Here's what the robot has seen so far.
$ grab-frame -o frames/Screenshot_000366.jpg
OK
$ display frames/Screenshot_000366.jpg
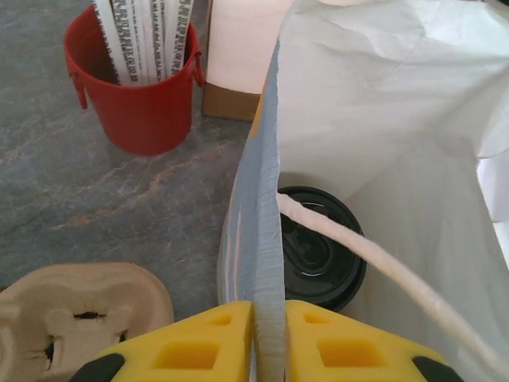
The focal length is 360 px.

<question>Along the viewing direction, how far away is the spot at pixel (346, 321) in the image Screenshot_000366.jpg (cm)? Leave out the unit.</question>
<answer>7.7</answer>
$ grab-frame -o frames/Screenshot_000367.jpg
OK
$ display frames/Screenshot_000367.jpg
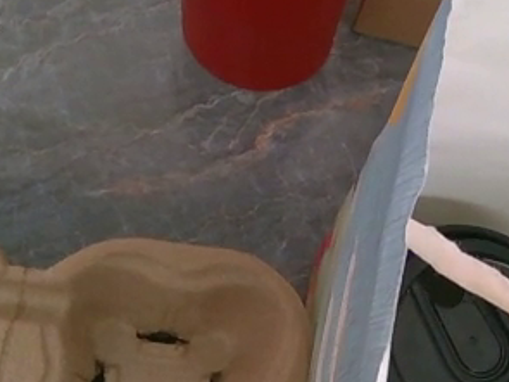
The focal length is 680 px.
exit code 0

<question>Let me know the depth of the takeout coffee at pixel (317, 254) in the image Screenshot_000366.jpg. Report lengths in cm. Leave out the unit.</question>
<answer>23.3</answer>
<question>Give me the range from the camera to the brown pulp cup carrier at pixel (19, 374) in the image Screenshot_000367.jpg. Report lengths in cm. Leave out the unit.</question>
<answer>24.1</answer>
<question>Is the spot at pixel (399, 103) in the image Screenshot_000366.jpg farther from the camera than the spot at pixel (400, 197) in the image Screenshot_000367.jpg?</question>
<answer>yes</answer>
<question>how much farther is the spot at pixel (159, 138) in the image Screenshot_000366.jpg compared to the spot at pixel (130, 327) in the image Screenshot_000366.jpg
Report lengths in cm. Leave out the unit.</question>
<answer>8.7</answer>
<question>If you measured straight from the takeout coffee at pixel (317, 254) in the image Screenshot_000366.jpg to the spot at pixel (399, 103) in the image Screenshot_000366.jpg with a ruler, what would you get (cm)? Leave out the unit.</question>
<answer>10.5</answer>
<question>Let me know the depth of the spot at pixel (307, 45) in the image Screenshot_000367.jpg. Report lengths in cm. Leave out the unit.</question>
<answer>37.1</answer>
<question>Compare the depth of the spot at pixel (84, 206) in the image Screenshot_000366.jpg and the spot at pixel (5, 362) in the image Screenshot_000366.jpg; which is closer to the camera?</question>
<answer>spot at pixel (5, 362) in the image Screenshot_000366.jpg</answer>
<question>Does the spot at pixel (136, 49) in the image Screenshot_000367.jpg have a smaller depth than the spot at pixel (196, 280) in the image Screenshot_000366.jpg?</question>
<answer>no</answer>
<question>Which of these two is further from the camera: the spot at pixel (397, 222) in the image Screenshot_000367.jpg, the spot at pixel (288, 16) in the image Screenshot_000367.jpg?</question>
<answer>spot at pixel (288, 16) in the image Screenshot_000367.jpg</answer>
